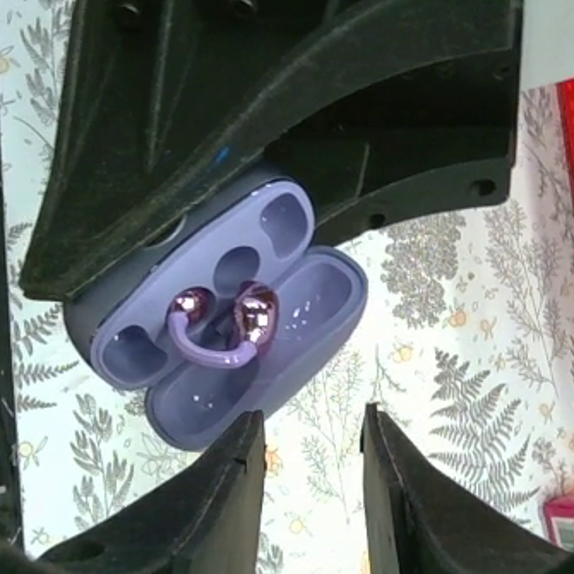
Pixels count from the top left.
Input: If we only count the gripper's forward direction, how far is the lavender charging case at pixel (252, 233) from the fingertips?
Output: approximately 1.4 inches
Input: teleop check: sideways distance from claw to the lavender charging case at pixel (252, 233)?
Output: left 0.5 inches
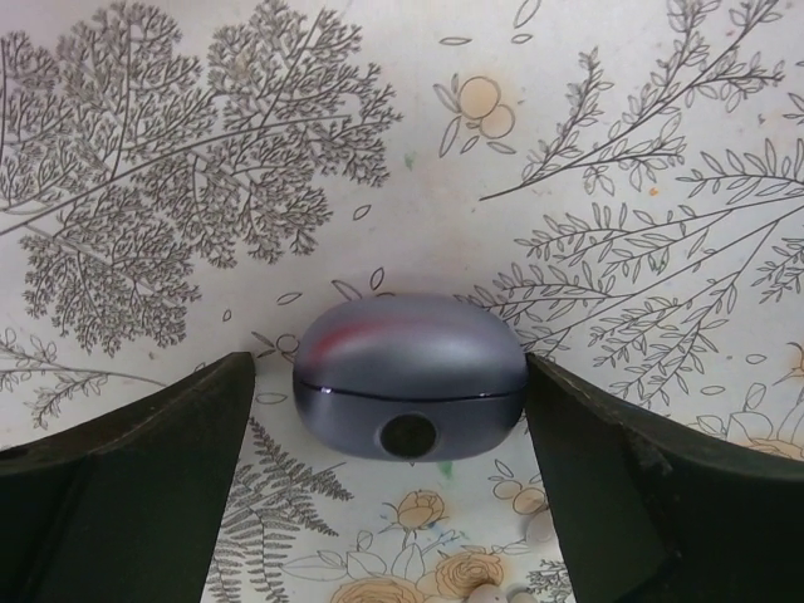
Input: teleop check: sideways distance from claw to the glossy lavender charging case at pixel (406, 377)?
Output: right 0.2 inches
